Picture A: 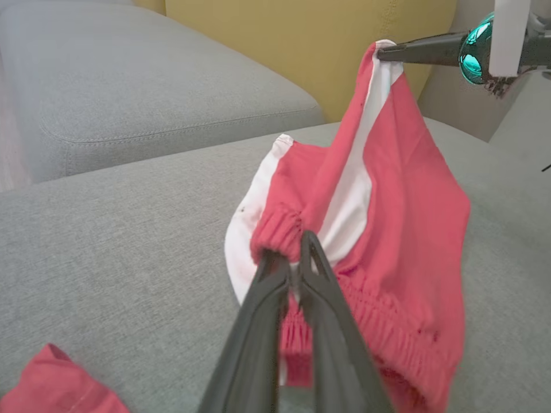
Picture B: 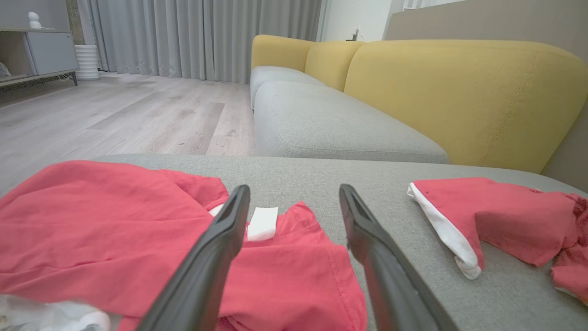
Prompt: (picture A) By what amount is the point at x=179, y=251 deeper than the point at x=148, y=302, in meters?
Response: 0.03

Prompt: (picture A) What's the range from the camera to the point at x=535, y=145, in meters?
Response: 0.76

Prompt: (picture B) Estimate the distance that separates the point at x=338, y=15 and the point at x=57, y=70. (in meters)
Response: 2.80

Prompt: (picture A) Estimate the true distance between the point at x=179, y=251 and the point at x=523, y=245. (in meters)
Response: 0.34

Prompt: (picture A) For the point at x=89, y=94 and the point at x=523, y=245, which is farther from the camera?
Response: point at x=89, y=94

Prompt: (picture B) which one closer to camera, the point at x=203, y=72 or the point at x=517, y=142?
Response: point at x=517, y=142

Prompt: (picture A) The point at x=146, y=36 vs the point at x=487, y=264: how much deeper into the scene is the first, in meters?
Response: 0.49

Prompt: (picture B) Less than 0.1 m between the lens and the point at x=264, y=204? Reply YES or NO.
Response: NO

